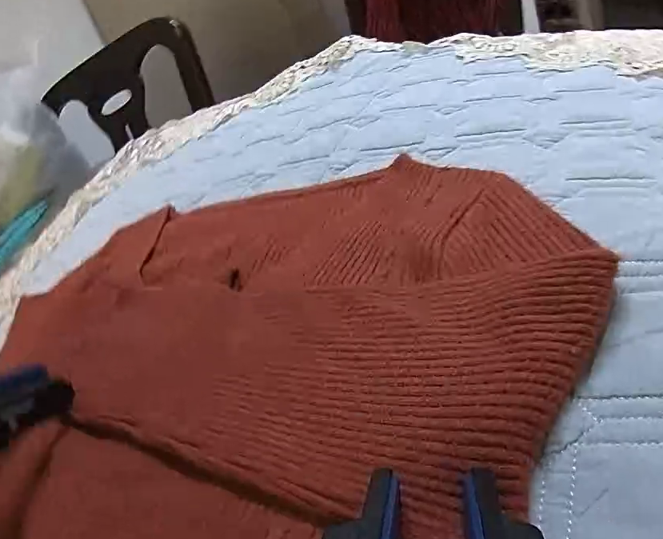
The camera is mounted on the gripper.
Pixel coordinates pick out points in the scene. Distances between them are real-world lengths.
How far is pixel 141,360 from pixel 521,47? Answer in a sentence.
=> The distance separating pixel 141,360 and pixel 521,47 is roughly 0.385 m.
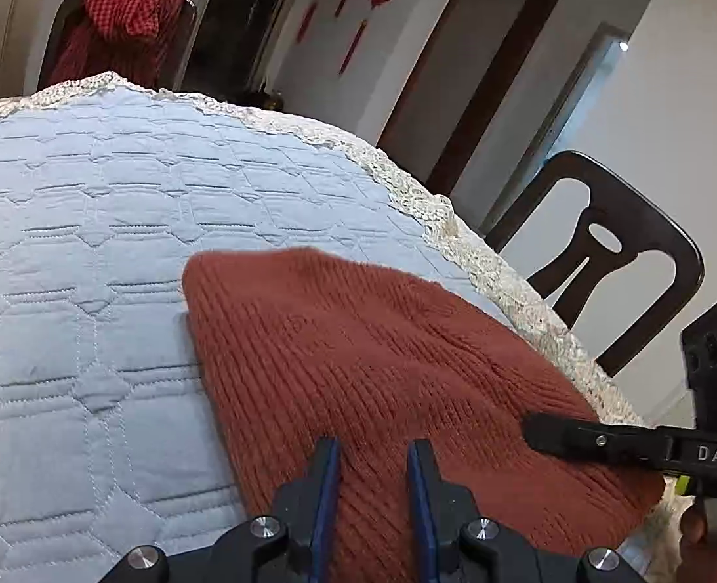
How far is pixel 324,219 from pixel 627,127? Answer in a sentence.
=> The distance separating pixel 324,219 and pixel 627,127 is roughly 1.335 m.
